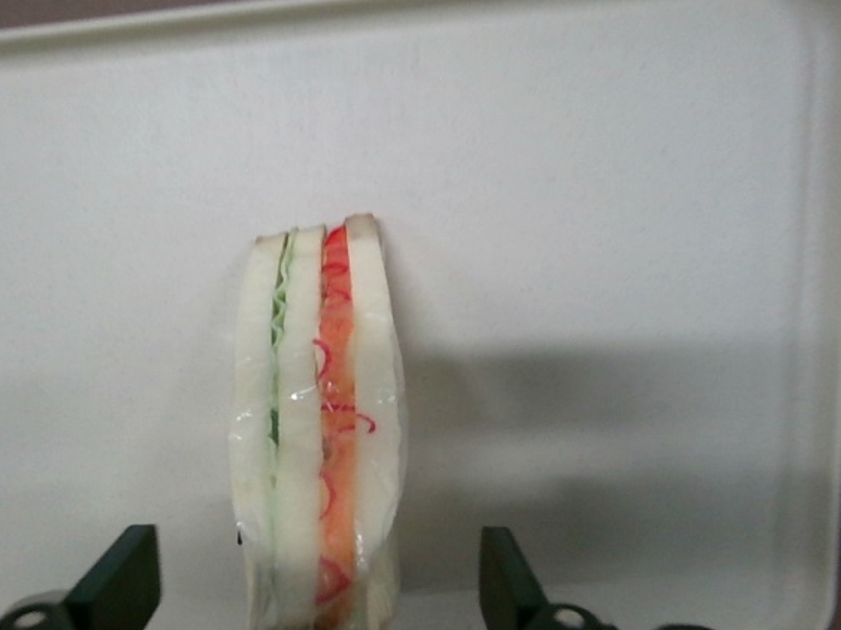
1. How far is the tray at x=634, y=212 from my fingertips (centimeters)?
It measures 15.9 centimeters.
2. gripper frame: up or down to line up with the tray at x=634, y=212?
Move the gripper up.
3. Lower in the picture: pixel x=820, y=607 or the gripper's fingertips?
Pixel x=820, y=607 is lower in the picture.
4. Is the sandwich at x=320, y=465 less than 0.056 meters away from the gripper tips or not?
Yes.
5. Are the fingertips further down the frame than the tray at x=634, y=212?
Yes.
